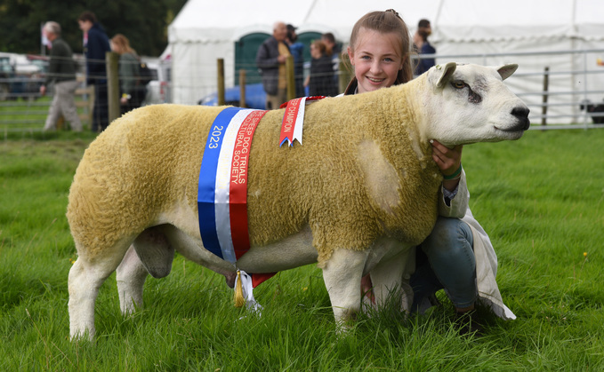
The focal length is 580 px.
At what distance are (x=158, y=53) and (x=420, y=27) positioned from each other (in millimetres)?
33981

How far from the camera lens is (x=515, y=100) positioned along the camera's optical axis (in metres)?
2.02

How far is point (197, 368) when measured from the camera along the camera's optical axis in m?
2.09

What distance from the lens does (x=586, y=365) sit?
221 centimetres

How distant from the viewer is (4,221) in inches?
172

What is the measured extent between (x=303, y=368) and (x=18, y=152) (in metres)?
6.42

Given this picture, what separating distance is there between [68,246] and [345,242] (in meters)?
2.32

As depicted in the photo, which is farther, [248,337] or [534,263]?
[534,263]

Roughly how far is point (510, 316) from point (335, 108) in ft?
3.97

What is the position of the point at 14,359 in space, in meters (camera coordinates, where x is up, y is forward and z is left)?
(-0.64, 2.14, 1.06)

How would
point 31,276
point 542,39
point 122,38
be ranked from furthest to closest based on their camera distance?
point 542,39 > point 122,38 > point 31,276

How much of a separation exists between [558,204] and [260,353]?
3270 millimetres

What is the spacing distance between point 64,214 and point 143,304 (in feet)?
7.22

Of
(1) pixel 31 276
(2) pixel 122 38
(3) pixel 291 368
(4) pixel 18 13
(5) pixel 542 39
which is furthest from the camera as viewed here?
(4) pixel 18 13

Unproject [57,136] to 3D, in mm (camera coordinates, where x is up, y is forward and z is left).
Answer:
(780, 9102, 3831)

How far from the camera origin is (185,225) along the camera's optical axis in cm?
234

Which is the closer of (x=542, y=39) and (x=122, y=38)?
(x=122, y=38)

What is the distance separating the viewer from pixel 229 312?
2482 millimetres

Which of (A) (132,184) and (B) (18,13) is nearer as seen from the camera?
(A) (132,184)

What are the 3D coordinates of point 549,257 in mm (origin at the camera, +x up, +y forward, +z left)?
(-419, 3418, -1454)

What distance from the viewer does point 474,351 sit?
7.29ft

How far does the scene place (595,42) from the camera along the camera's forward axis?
42.5ft

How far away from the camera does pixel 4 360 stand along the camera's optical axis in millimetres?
2141
